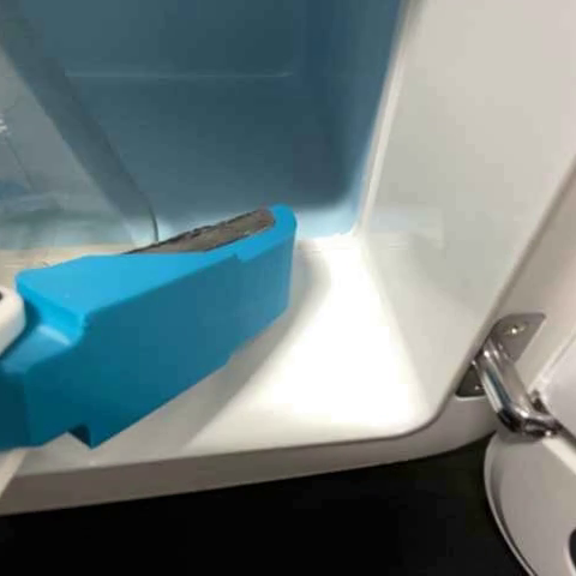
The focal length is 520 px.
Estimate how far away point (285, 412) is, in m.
0.152
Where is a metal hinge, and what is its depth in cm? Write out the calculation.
Position in the image: (493, 378)
Edge pixels: (496, 323), (512, 431)
Span in the image = √((512 - 496)² + (431 - 323)²) = 109 px
Real span ≈ 2.5 cm
Distance from the camera = focal length × real span / span in the image = 520 × 2.5 / 109 = 11.9 cm
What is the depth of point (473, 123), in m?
0.116
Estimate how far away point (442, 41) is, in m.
0.128
